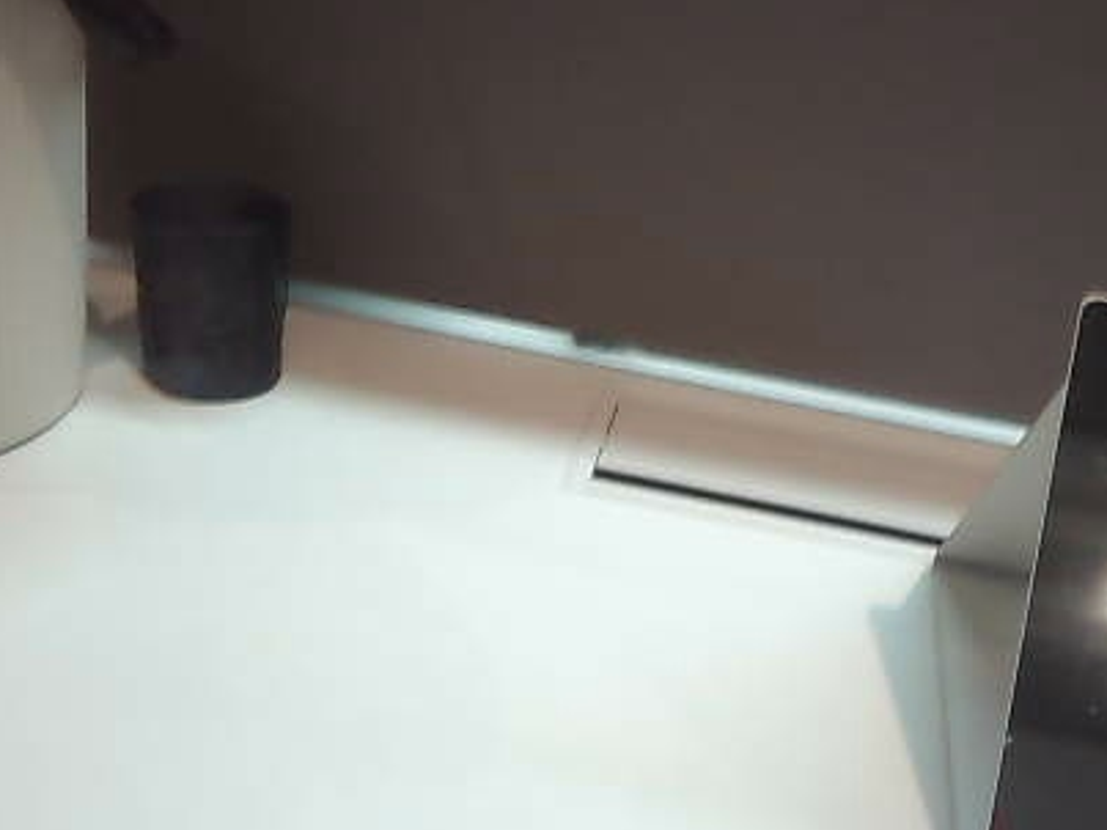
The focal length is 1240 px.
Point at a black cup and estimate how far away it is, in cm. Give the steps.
Position in the image: (212, 237)
Edge pixels: (210, 182), (210, 399)
Span in the image = 399 - 182 = 217 px
True span ≈ 11.5 cm
Distance from the camera = focal length × true span / span in the image = 1240 × 11.5 / 217 = 65.7 cm
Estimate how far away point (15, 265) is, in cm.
55.5
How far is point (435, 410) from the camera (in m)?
0.69
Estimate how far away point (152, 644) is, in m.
0.50
